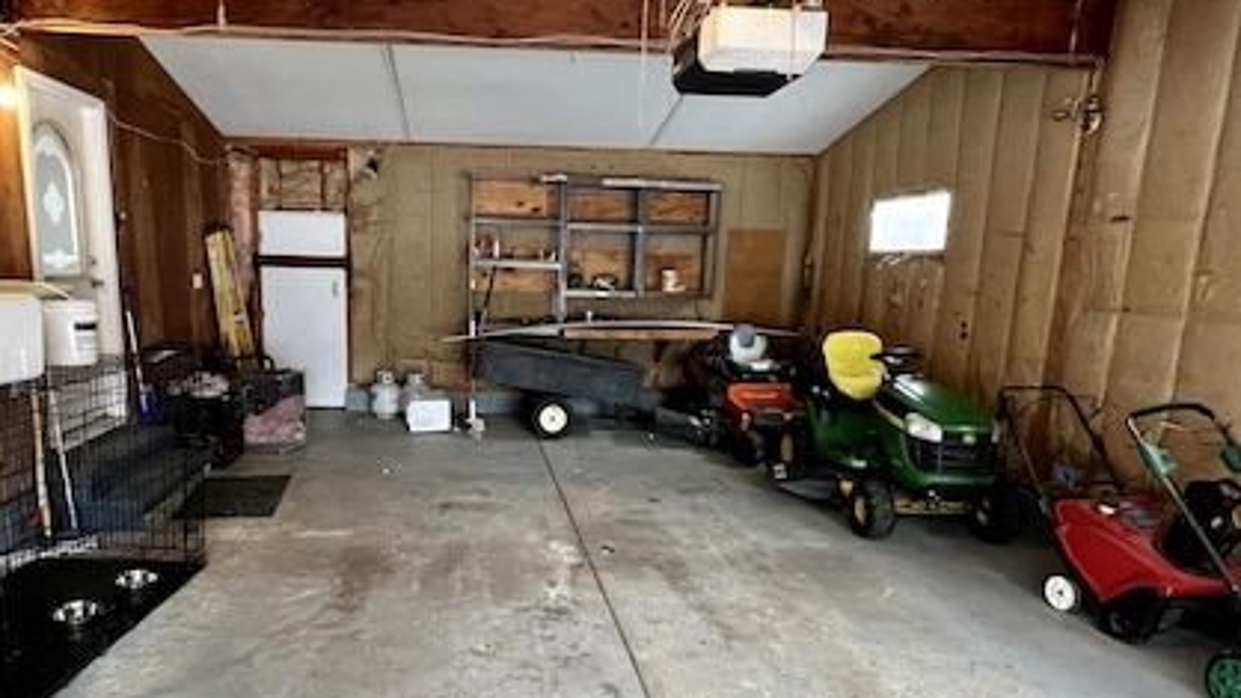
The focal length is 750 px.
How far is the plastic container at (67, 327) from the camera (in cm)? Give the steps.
Opposite edges: (70, 297), (70, 367)
True span ≈ 25.9 cm
Span in the image = 367 − 297 = 70 px
Depth = focal length × true span ÷ span in the image = 750 × 25.9 ÷ 70 = 277.5 cm
